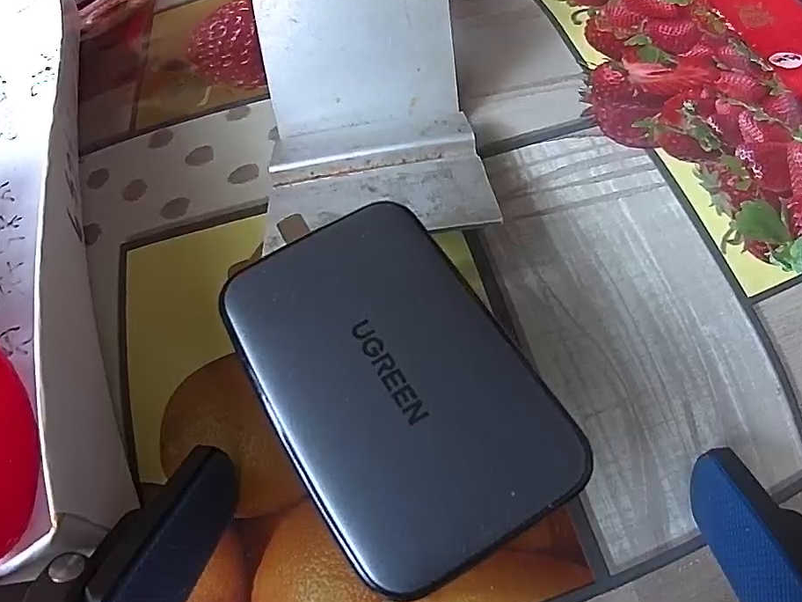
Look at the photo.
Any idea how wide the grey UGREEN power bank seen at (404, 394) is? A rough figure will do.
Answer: Just about 4 cm.
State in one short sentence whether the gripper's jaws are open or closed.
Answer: The gripper's jaws are open.
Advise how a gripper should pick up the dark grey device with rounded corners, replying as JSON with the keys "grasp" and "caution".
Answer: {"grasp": "close the jaws on its two long opposite sides, near the middle", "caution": "use moderate force and avoid scratching the smooth casing"}
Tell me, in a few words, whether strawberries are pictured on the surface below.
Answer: Yes, they are.
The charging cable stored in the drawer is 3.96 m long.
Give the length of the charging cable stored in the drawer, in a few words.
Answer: 3.96 m
